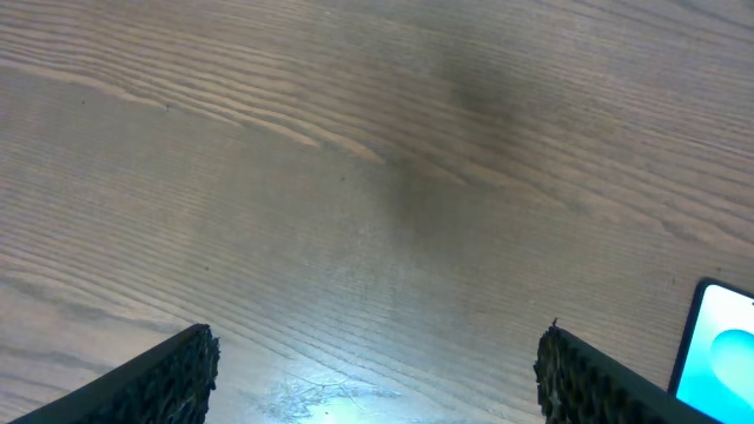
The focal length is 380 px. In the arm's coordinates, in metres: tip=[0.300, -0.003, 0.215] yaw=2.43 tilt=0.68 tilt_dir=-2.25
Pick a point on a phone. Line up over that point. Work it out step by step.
Phone: pixel (720, 346)
Spot straight below the gripper: (384, 313)
Offset right in the image ≈ 0.259 m
Offset up in the image ≈ -0.021 m
Image right, in the arm's axes = (cos(yaw), sin(yaw)) = (cos(2.43), sin(2.43)) = (-0.757, 0.653)
Image up, in the arm's axes = (-sin(yaw), cos(yaw)) = (-0.653, -0.757)
Move = offset right × image right + offset up × image up = 0.259 × (-0.757, 0.653) + (-0.021) × (-0.653, -0.757) = (-0.182, 0.185) m
Target = tip + move = (0.300, -0.003) + (-0.182, 0.185) = (0.118, 0.182) m
Distance to move = √((-0.182)² + 0.185²) = 0.260 m
Lined up to begin with (within 0.02 m)? 0.260 ≥ 0.02, so no
